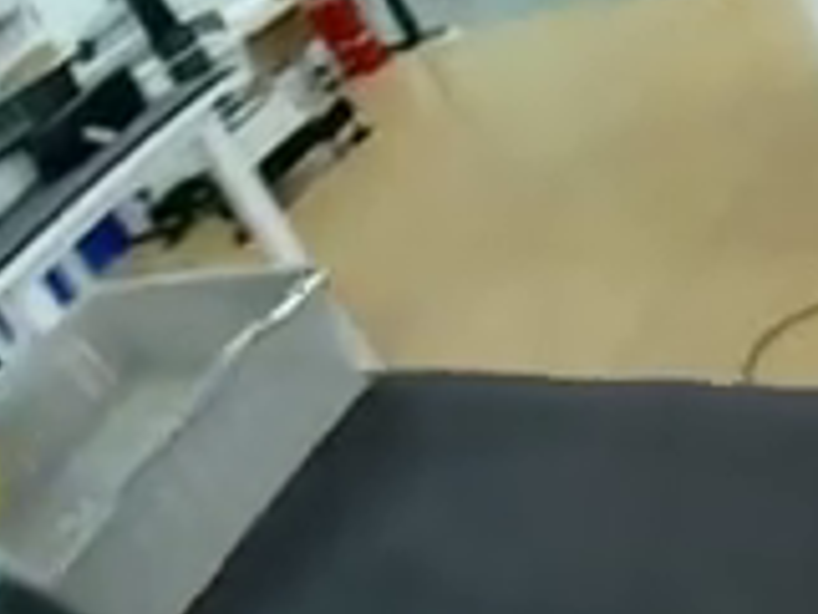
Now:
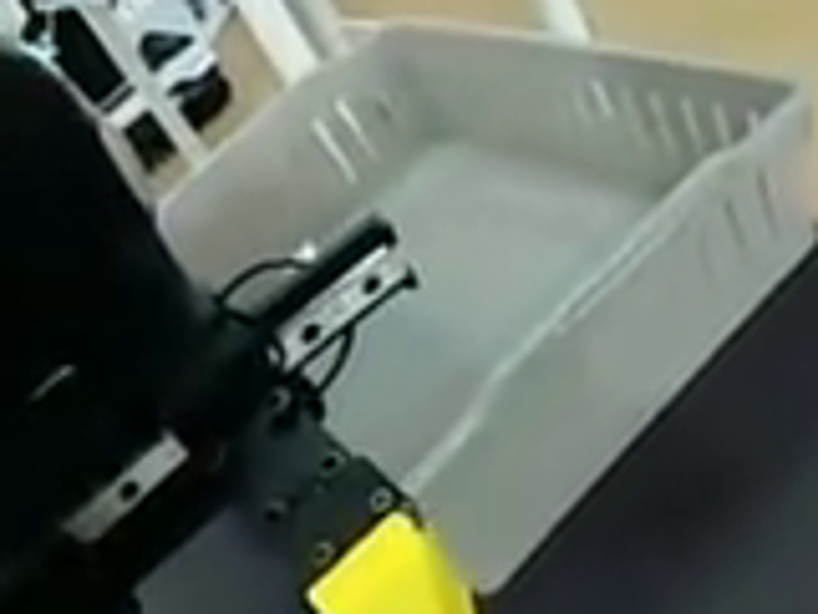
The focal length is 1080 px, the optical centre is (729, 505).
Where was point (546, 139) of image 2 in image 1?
[203, 356]
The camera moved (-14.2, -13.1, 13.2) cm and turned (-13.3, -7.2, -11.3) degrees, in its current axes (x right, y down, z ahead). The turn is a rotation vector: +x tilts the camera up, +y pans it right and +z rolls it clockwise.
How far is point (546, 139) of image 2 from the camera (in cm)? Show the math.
In image 1: (203, 356)
Lens distortion: too large to triangulate
Depth by eye ≈ 54.6 cm
